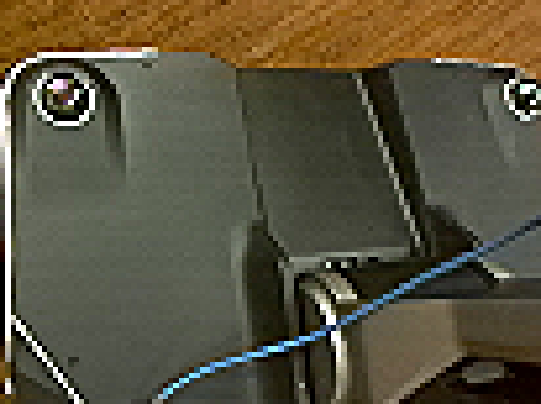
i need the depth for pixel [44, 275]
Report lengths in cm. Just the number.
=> 38.0
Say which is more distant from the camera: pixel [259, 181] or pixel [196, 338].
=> pixel [259, 181]
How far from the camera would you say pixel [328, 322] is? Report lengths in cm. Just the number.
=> 38.1
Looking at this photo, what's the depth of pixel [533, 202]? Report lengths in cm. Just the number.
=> 59.2
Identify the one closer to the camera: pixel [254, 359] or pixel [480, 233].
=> pixel [254, 359]
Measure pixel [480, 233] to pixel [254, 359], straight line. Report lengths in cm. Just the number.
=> 30.5
